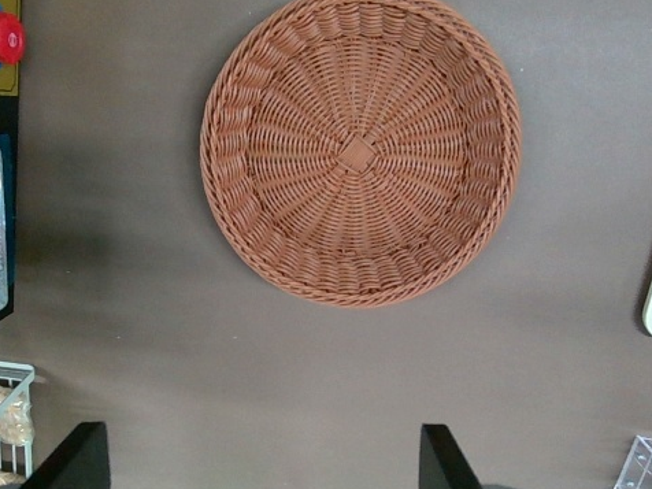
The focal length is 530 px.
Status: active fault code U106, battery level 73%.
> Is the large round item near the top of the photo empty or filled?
It is empty.
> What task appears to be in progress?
Possibly approaching an object to grasp it.
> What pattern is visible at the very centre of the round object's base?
A small diamond-shaped patch sits at the centre, with woven lines radiating outward from it.
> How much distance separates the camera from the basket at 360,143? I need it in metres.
0.53
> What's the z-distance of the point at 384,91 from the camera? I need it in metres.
0.52
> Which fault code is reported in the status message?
U106
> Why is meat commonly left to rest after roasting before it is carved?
Resting helps the meat retain its juices when it is cut.
